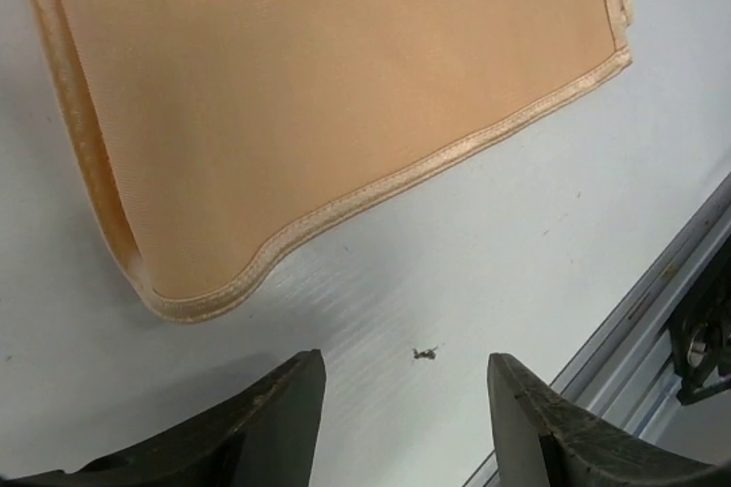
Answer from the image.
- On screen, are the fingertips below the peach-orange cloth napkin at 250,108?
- Yes.
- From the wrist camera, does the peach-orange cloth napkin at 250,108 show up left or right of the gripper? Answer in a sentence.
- Horizontally, the peach-orange cloth napkin at 250,108 is offset from the gripper to the left.
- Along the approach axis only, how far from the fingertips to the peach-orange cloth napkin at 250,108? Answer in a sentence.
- To be level with the peach-orange cloth napkin at 250,108, the gripper must still advance 43 mm.
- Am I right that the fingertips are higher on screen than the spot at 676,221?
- No.
